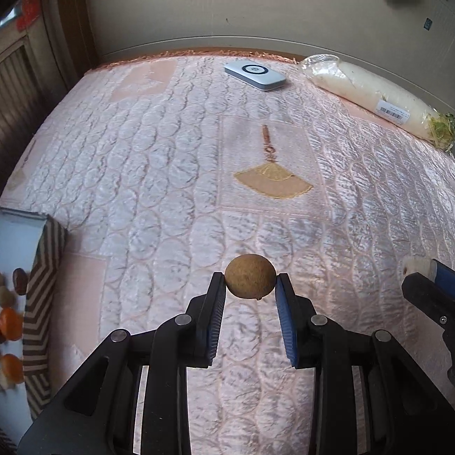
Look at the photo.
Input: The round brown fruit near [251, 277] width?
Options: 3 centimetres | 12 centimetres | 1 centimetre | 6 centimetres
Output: 3 centimetres
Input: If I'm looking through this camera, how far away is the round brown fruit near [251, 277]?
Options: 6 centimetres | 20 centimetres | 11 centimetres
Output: 11 centimetres
